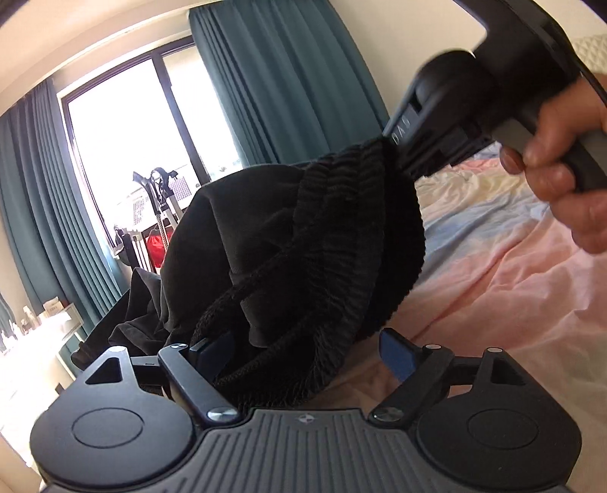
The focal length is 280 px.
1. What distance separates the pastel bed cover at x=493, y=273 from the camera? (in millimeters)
Close to 262 millimeters.
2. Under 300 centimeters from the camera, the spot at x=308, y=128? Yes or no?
Yes
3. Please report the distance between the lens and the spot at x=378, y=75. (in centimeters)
Its depth is about 197 centimeters.
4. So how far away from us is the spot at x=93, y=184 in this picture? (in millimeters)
Around 1651 millimeters.
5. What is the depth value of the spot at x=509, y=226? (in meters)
Looks like 0.33 meters.
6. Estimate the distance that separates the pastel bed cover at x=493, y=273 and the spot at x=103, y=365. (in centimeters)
My estimate is 33 centimeters.
